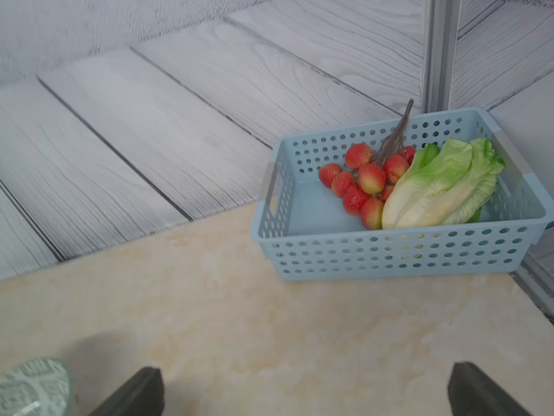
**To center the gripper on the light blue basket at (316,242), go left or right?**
right

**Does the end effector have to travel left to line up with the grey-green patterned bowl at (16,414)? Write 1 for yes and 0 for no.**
1

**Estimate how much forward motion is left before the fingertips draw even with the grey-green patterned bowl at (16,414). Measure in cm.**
approximately 10.8cm

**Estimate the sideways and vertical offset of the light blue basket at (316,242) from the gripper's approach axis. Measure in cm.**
right 1.3cm, down 8.8cm

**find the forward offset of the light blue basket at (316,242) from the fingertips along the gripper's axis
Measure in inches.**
approximately 7.4in

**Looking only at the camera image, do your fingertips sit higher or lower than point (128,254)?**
lower

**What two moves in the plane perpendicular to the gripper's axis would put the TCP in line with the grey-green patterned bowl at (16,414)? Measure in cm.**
left 29.1cm, down 22.8cm

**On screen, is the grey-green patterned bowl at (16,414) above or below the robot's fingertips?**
below

